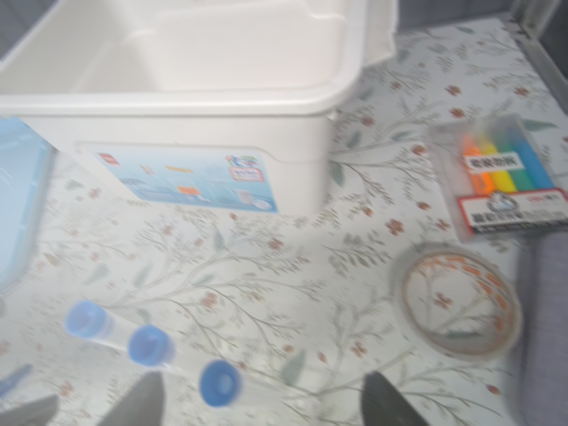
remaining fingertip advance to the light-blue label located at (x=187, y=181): 0.224 m.
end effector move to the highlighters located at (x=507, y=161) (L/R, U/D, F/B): 0.254 m to the right, 0.009 m up and 0.225 m forward.
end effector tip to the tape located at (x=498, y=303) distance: 0.250 m.
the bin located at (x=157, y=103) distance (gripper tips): 0.175 m.
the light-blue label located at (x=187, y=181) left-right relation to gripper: Left.
